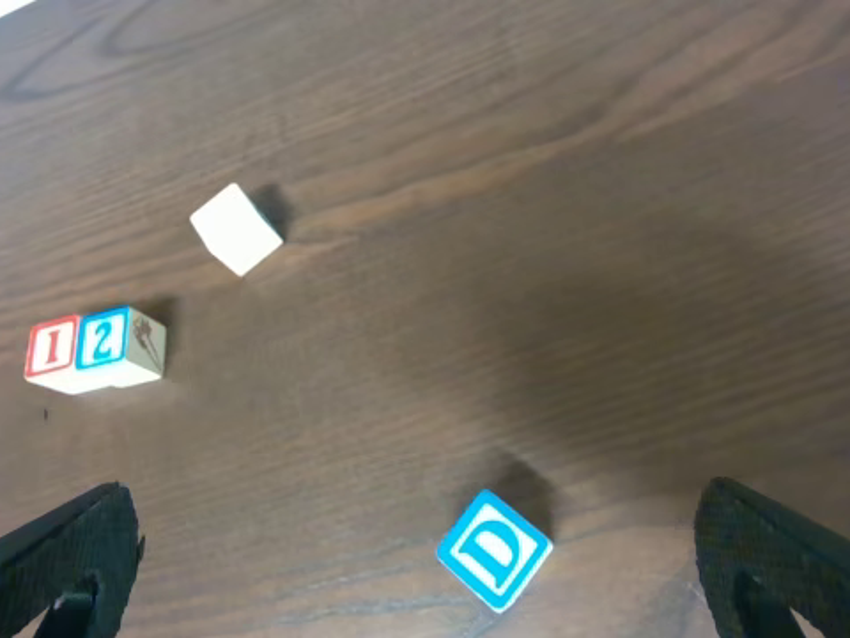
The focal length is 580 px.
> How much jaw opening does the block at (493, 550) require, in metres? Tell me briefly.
The span of the block at (493, 550) from edge to edge is 0.03 metres.
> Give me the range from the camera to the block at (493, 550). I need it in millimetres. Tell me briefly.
The block at (493, 550) sits 200 millimetres from the camera.
